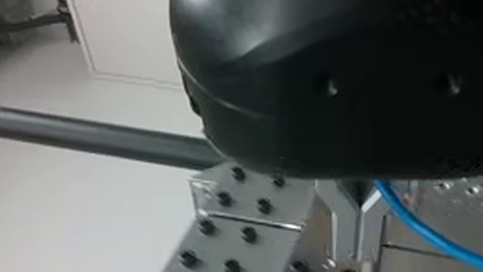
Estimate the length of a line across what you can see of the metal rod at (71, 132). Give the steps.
Actual size ≈ 2.7 cm
Edges: (69, 147), (74, 119)
Apparent size = sqrt((74 - 69)^2 + (147 - 119)^2) = 28 px
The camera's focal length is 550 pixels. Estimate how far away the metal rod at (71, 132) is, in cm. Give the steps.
Depth = focal length * actual size / apparent size = 550 * 2.7 / 28 = 53.0 cm
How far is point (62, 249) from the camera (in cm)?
131.7
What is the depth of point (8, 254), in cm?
130.7
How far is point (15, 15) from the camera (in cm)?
198.0
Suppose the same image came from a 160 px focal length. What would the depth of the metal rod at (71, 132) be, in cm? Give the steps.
Depth = focal length * actual size / apparent size = 160 * 2.7 / 28 = 15.4 cm
